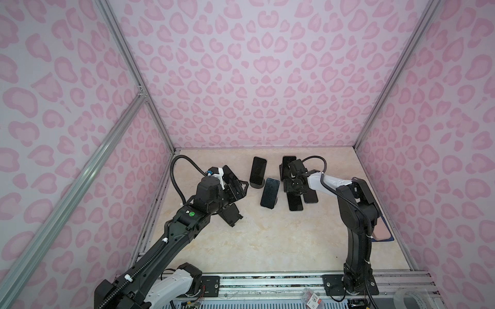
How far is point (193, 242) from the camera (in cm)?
85.9
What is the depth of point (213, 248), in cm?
84.3
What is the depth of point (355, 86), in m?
0.96
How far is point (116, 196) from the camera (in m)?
0.78
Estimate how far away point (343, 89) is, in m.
0.98
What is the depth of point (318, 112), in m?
1.08
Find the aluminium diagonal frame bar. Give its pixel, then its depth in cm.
(141, 100), 88.3 cm
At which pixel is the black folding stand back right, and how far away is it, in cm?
(281, 178), 107.4 cm
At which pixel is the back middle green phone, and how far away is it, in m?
(258, 165), 0.968 m
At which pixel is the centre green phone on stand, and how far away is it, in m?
(271, 188), 0.940 m
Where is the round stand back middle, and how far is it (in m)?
(256, 185), 1.035 m
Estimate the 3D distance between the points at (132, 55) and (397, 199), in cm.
138.9
